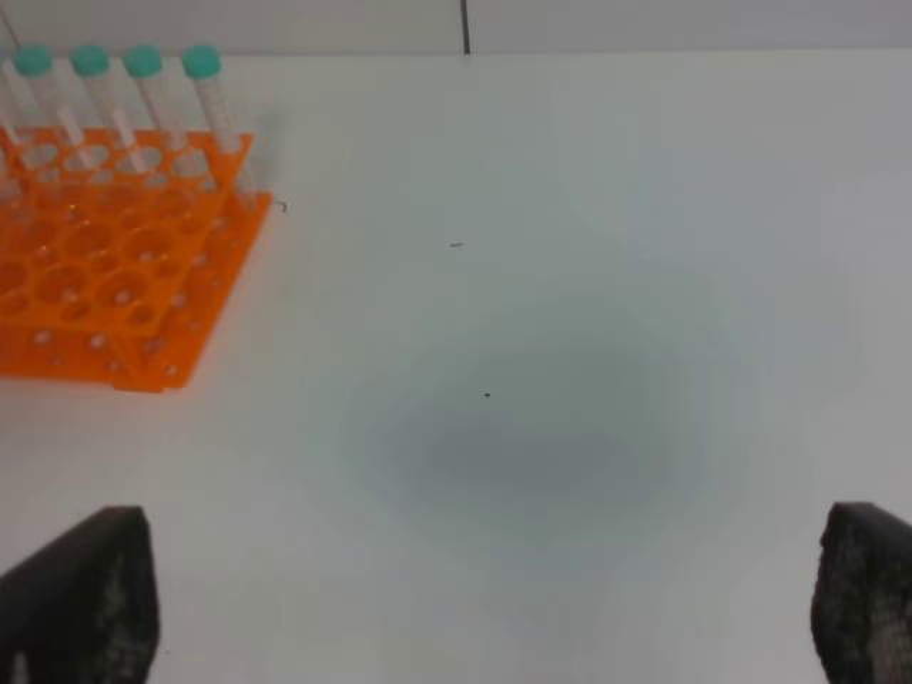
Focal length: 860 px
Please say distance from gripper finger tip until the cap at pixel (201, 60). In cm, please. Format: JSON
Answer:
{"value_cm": 44.4}
